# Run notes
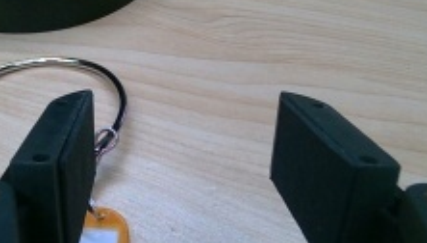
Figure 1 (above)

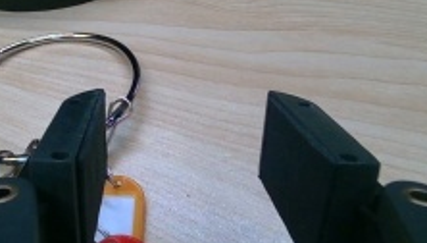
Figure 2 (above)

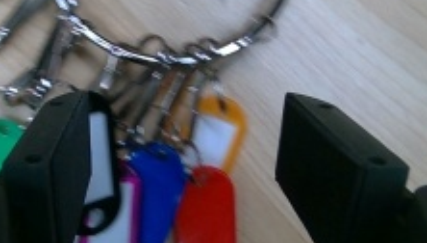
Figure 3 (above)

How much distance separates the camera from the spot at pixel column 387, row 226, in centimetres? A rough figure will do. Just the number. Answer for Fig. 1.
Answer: 8
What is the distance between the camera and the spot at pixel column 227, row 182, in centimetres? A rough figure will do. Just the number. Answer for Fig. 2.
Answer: 16
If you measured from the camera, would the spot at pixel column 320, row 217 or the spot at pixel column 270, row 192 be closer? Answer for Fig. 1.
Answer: spot at pixel column 320, row 217
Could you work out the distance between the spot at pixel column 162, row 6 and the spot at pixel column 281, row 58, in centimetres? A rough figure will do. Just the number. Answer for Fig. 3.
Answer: 5
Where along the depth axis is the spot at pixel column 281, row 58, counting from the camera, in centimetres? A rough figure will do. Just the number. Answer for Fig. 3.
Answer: 16
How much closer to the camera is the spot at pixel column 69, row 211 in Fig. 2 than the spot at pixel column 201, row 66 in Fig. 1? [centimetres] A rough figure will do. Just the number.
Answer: 14
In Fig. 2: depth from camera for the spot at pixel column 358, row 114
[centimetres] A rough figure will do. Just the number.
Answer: 18
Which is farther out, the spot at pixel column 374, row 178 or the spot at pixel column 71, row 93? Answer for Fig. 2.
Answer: spot at pixel column 71, row 93
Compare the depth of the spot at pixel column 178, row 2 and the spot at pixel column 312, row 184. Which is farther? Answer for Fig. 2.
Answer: spot at pixel column 178, row 2
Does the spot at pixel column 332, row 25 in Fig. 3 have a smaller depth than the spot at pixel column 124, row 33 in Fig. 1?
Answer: yes
